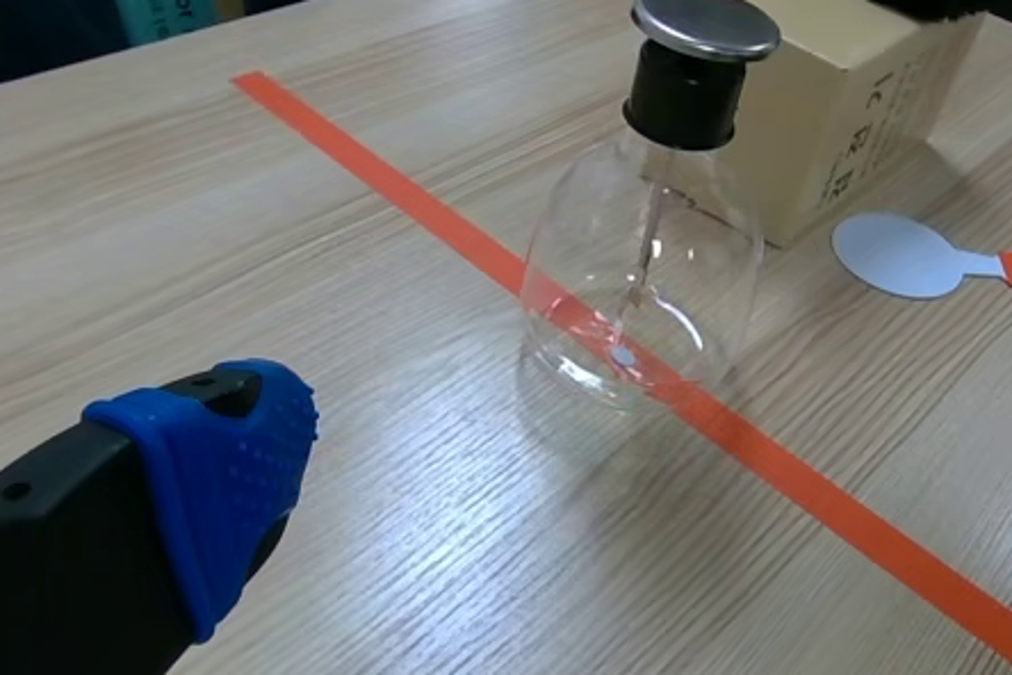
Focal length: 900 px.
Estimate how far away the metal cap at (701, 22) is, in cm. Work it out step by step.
Real size ~ 4.7 cm
Edges: (635, 6), (779, 42)
Size in pixels = sqrt((779 - 635)**2 + (42 - 6)**2) = 148 px
Distance = focal length * real size / size in pixels = 900 * 4.7 / 148 = 28.6 cm
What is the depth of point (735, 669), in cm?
29.7
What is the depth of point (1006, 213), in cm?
51.6
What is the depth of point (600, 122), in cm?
52.5
